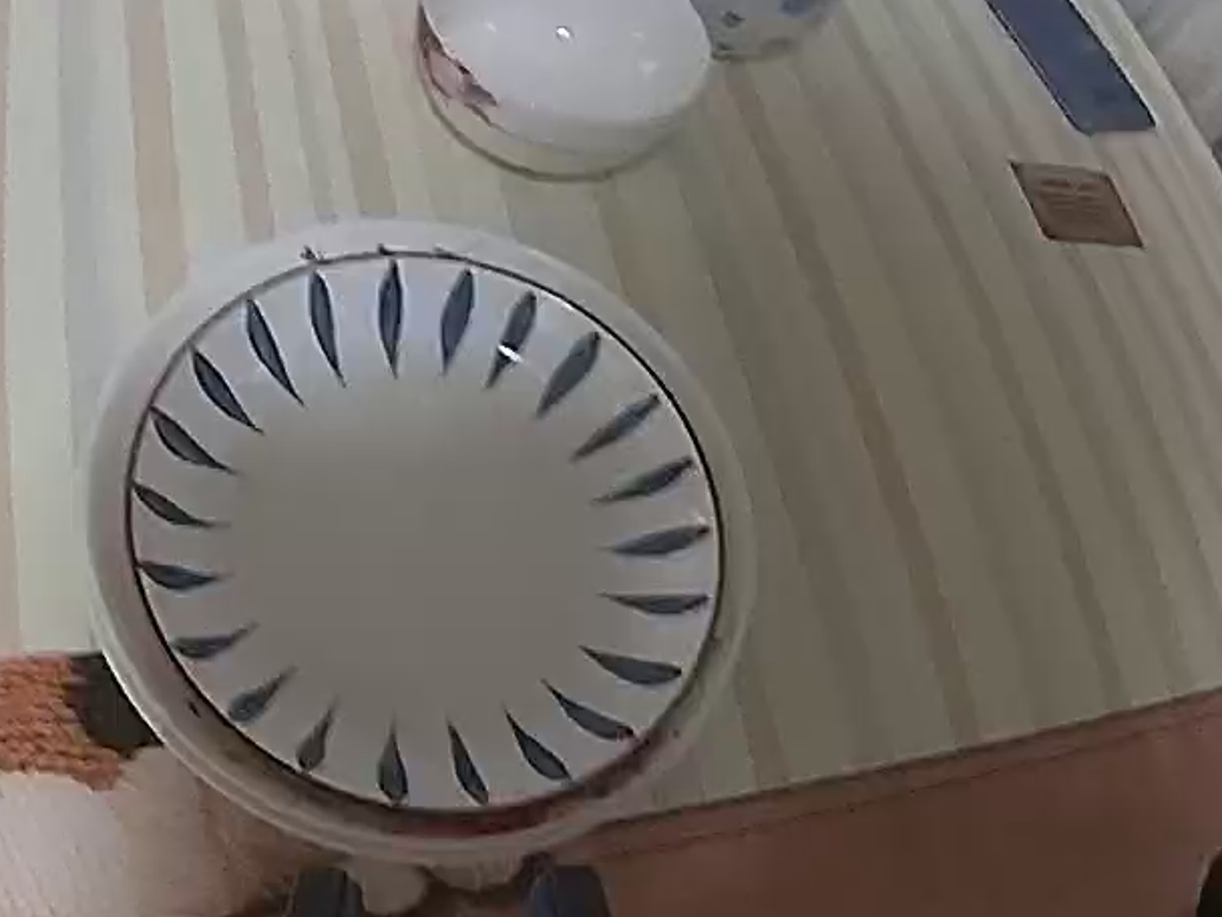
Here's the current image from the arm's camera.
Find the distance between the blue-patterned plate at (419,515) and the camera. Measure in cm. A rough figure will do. 38 cm
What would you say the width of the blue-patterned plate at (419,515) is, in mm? 191 mm
